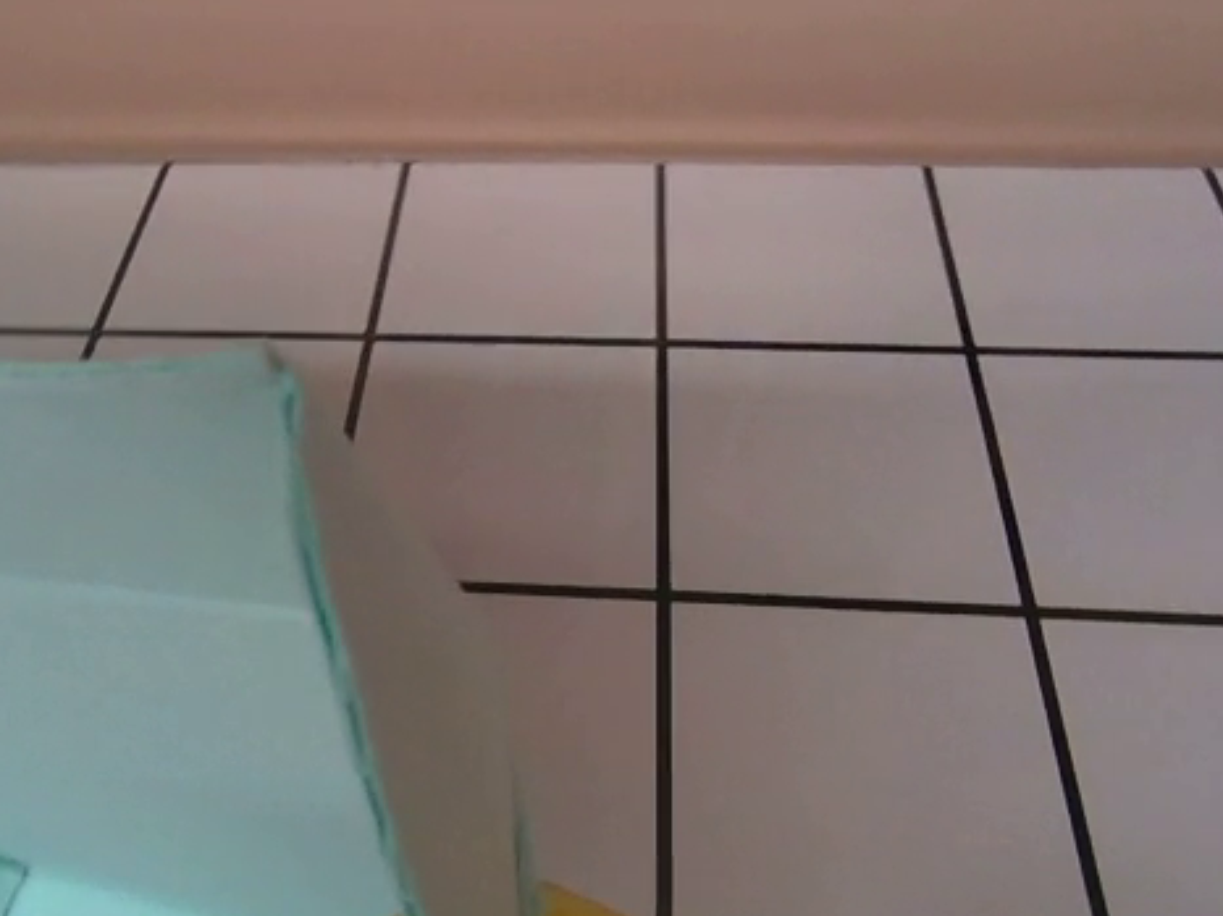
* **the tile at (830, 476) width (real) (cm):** 9.4
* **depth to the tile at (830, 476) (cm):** 31.2
